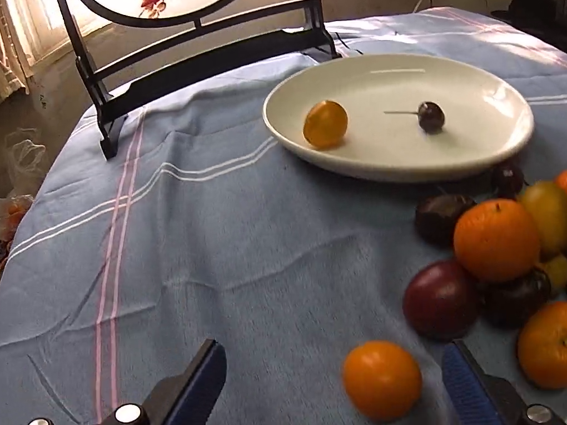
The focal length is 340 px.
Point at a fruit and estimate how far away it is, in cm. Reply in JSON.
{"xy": [382, 377], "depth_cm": 13.4}
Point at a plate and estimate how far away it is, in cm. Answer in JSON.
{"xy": [487, 126], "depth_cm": 28.8}
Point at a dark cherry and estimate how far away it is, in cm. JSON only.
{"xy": [432, 119], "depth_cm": 27.8}
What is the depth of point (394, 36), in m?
0.530
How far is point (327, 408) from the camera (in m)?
0.151
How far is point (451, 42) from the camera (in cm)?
49.4
